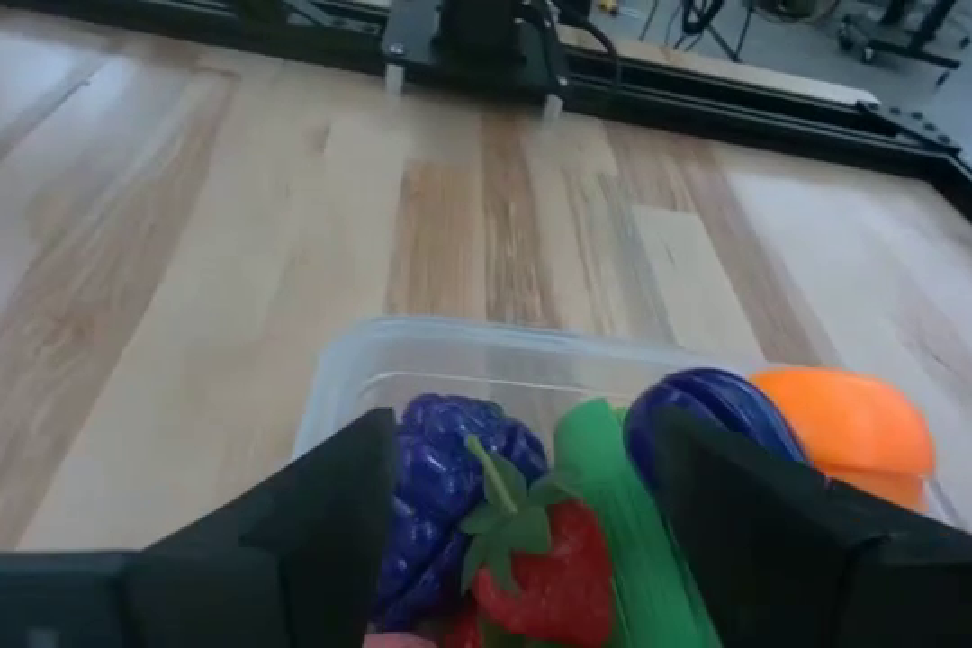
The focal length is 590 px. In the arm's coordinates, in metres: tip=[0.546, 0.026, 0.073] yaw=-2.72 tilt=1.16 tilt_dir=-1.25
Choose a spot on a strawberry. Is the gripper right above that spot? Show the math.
Strawberry: at (537, 573)
Spot straight below the gripper: (482, 517)
Error right in the picture ≈ 0.010 m
Error up in the picture ≈ -0.014 m
Picture right, in the arm's axes = (cos(yaw), sin(yaw)) = (cos(-2.72), sin(-2.72)) = (-0.912, -0.409)
Picture up, in the arm's axes = (-sin(yaw), cos(yaw)) = (0.409, -0.912)
Move = error right × picture right + error up × picture up = 0.010 × (-0.912, -0.409) + (-0.014) × (0.409, -0.912) = (-0.015, 0.009) m
Goal = tip + move = (0.546, 0.026) + (-0.015, 0.009) = (0.531, 0.035) m
Distance to move = √((-0.015)² + 0.009²) = 0.017 m
Lined up (within 0.02 m)? 0.017 < 0.02, so yes
